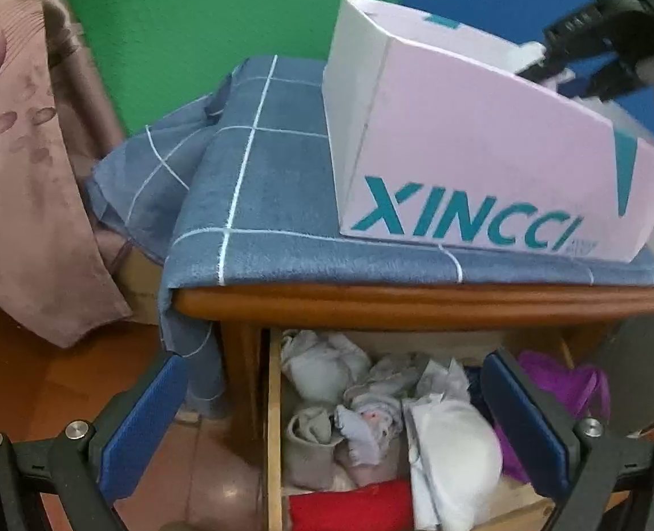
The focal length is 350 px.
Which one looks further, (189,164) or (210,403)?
(189,164)

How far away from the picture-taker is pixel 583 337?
35.3 cm

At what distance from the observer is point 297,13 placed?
43.0cm

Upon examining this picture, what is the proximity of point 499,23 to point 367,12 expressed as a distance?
30.2 centimetres

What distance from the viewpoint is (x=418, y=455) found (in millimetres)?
260

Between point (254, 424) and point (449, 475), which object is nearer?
point (449, 475)

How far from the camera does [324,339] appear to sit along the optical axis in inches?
14.15

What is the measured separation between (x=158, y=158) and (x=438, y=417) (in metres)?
0.455

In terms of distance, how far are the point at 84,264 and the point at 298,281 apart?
0.478 meters

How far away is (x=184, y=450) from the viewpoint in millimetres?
510

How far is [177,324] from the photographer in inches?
7.95

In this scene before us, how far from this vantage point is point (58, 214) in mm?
419

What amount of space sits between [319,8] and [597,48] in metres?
0.406

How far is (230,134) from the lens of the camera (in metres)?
0.260

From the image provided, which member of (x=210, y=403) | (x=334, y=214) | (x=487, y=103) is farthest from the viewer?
(x=210, y=403)

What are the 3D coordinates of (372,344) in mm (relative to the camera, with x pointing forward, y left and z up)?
(413, -55, -95)

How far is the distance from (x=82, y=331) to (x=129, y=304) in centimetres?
11.6

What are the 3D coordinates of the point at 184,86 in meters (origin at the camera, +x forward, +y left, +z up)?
(0.497, 0.240, 0.296)

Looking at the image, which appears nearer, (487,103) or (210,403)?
(487,103)

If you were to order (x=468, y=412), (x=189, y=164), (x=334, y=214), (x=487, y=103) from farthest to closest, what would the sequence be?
(x=189, y=164), (x=468, y=412), (x=334, y=214), (x=487, y=103)

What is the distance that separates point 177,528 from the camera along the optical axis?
0.397 metres

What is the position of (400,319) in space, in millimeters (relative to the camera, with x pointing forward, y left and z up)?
(196, -42, -31)

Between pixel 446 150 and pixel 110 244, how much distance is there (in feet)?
1.666
